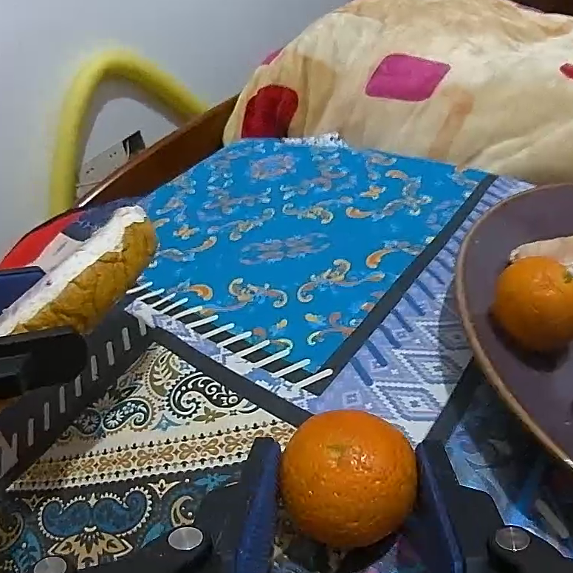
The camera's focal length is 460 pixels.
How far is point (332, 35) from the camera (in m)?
0.55
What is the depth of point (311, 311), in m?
0.19
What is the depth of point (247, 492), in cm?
9.0
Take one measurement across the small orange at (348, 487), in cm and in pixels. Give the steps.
Actual size ≈ 3.3 cm
Edge pixels: (348, 410), (348, 548)
Apparent size = 548 - 410 = 138 px
